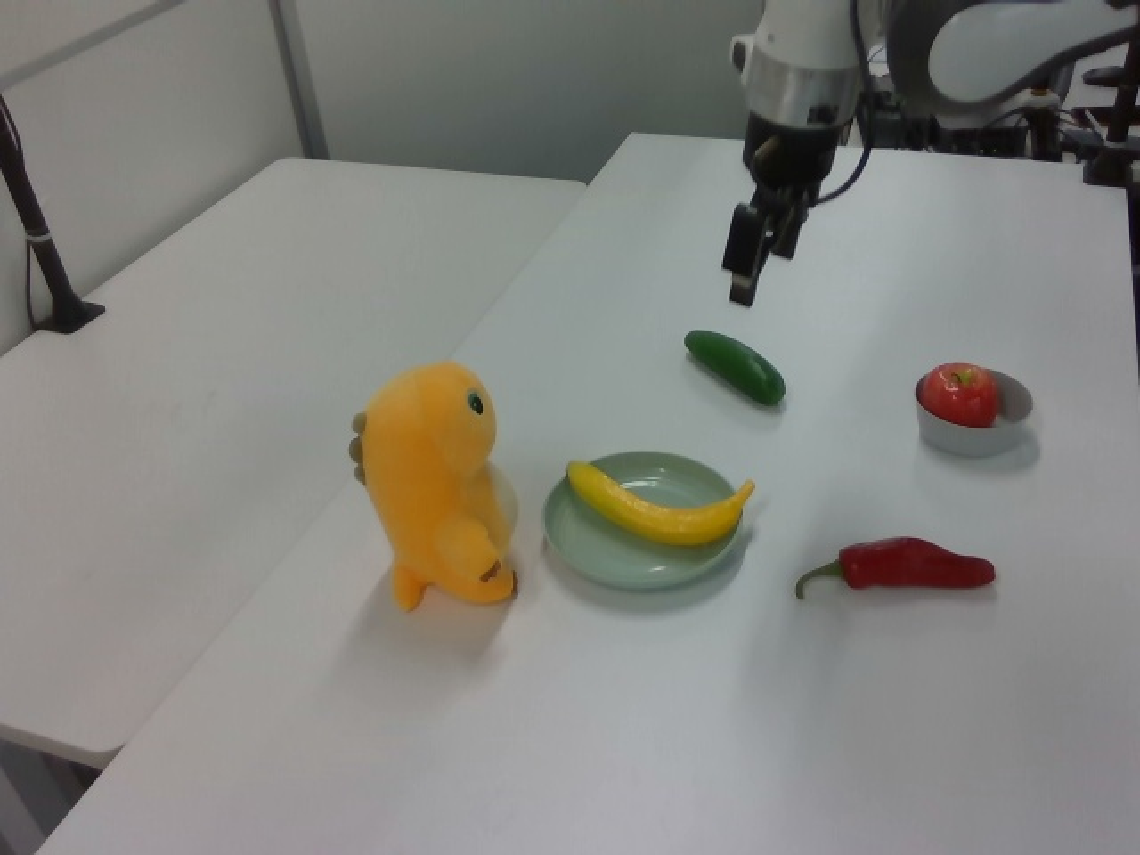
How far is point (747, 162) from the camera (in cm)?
90.0
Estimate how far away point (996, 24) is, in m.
0.698
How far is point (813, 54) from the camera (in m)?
0.806
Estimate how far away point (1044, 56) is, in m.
0.716
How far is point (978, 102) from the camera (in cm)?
73.5
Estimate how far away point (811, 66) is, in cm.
81.2
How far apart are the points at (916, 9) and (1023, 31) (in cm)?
6.9
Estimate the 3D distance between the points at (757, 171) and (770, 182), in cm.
1.4
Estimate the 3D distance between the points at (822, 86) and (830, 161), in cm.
8.2
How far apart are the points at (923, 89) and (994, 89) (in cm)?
4.6
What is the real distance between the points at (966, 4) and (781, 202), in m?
0.238
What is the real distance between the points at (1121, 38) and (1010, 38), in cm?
7.9
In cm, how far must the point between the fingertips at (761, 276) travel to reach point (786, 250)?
4.4
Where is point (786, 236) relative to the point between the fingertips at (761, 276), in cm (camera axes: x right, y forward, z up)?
2.5, 1.3, 4.0
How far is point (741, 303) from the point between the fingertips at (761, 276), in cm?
5.5
